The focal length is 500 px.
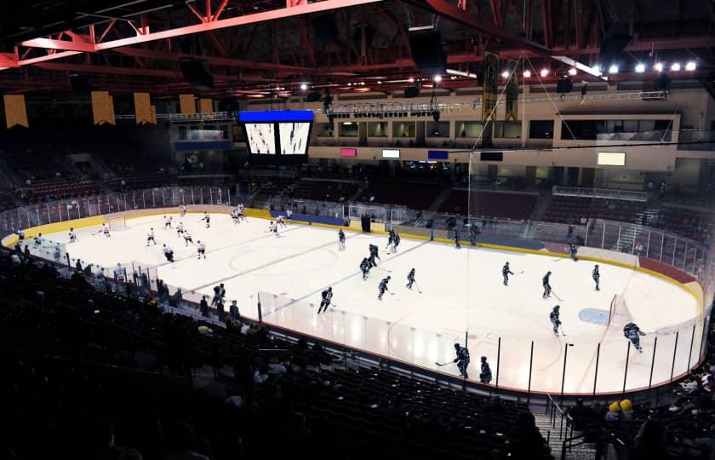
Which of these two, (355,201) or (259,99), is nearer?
(355,201)

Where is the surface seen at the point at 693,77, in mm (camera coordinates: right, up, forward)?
(14172, 6413, 20922)

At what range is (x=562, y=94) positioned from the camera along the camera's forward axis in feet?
88.3

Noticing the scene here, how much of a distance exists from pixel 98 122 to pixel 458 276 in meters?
15.4

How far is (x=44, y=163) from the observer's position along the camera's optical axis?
38.1m

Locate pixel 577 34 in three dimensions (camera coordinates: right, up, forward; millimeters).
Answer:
(5645, 5012, 12719)

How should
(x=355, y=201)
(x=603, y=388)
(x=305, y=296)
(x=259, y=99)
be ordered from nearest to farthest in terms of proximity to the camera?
1. (x=603, y=388)
2. (x=305, y=296)
3. (x=355, y=201)
4. (x=259, y=99)

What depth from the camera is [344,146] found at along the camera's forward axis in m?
40.1

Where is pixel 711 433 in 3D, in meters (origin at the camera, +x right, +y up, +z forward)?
(5.00, -2.87, 7.01)

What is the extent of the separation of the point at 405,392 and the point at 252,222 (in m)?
26.3

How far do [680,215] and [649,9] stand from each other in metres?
6.94

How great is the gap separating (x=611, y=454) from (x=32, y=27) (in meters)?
10.2

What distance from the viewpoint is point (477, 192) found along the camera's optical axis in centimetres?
2900

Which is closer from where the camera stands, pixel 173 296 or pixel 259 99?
pixel 173 296

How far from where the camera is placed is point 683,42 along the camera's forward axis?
44.6 ft

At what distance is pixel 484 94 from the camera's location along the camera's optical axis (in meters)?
10.7

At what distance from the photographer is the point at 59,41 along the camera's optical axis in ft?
36.9

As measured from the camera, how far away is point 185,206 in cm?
3666

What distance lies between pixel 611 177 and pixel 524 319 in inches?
335

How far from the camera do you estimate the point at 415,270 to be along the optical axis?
21.5 meters

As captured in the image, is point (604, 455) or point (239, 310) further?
point (239, 310)

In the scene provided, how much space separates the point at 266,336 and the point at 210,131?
34.7m

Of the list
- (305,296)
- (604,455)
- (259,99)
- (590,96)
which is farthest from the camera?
(259,99)
